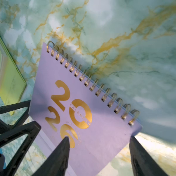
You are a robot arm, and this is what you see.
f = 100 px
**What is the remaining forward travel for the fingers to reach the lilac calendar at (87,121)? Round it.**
0.03 meters

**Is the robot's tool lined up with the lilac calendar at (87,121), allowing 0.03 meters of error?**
Yes

